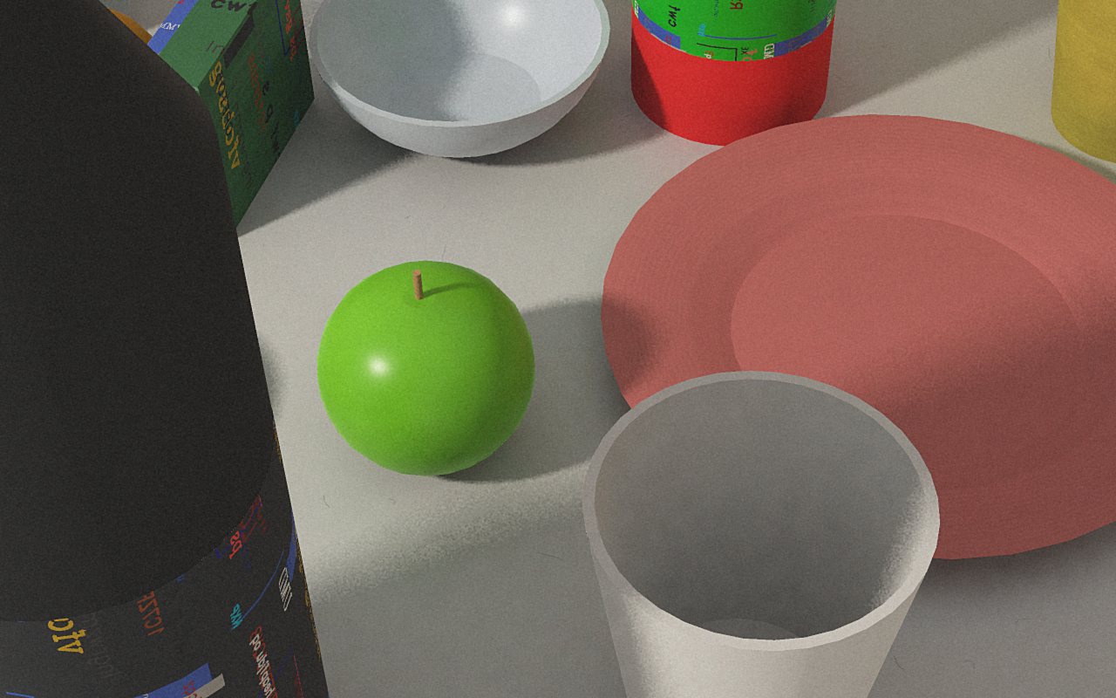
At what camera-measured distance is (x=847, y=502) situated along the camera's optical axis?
19.66 inches

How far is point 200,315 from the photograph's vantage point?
340mm

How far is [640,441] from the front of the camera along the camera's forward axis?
19.14 inches

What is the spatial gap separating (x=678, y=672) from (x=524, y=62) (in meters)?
0.33

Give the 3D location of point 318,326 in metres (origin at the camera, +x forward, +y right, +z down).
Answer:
(0.636, -0.082, -0.008)

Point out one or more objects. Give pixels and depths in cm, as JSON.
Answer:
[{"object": "bowl", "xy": [459, 67], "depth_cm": 72.5}, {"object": "cup", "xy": [757, 538], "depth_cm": 52.4}]

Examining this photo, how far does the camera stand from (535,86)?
28.18 inches

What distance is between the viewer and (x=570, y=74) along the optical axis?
705 mm

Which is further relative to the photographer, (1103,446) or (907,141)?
(907,141)

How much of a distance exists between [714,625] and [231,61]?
0.26m

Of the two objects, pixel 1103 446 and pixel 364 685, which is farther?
pixel 1103 446

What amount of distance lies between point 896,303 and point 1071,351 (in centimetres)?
6.0

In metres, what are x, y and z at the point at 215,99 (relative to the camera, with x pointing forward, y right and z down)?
(0.630, -0.116, -0.085)

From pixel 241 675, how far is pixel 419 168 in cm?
31.5

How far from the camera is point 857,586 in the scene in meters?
0.51

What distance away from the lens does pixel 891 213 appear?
26.09 inches

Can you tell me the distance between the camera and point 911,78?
0.72 meters

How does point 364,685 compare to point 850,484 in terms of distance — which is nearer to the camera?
point 850,484
